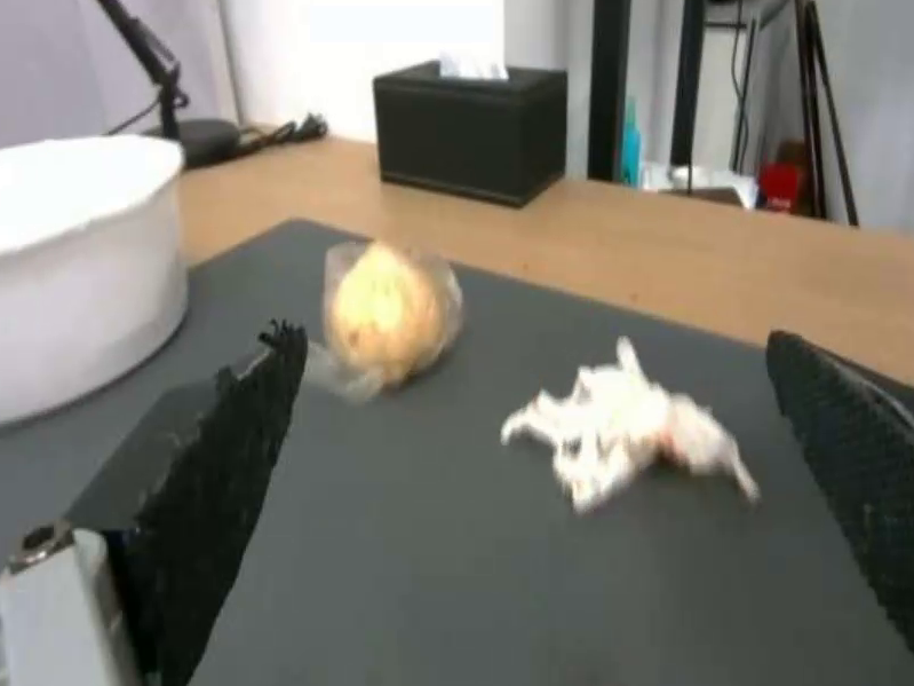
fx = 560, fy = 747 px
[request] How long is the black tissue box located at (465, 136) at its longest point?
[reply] roughly 22.8 centimeters
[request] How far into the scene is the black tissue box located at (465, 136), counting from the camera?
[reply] roughly 61.9 centimeters
